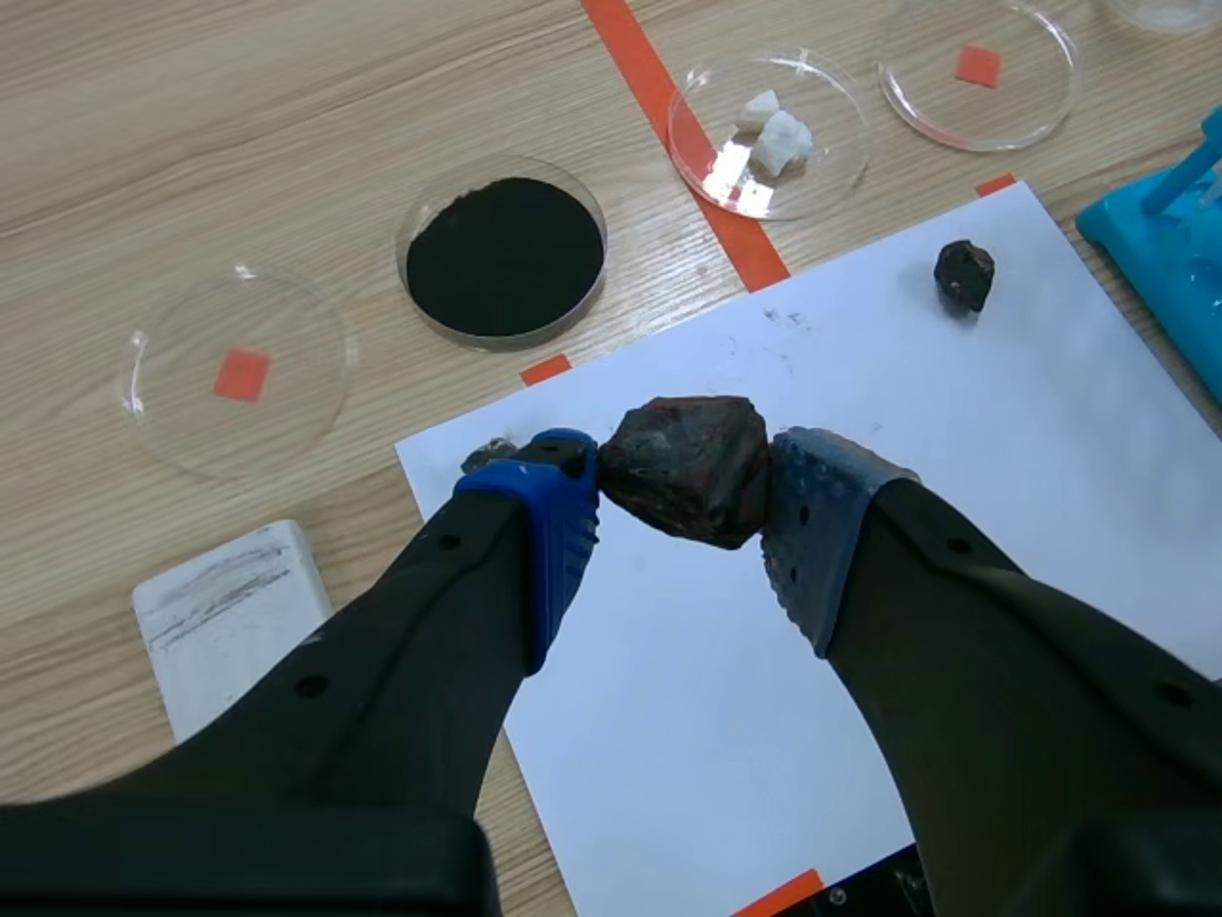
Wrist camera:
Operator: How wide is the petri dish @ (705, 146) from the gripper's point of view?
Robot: ~9.1 centimeters
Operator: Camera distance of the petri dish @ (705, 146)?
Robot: ~33.9 centimeters
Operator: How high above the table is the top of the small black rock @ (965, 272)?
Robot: ~2.1 centimeters
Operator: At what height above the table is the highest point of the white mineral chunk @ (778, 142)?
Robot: ~1.6 centimeters
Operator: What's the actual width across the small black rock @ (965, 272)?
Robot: ~2.4 centimeters
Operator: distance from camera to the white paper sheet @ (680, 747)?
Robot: ~25.9 centimeters
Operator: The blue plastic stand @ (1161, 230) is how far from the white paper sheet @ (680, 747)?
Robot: ~28.6 centimeters
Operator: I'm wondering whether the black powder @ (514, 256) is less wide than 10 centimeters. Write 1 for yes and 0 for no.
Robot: 1
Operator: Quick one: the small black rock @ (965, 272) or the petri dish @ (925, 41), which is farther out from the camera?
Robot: the petri dish
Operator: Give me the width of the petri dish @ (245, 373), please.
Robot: ~9.2 centimeters
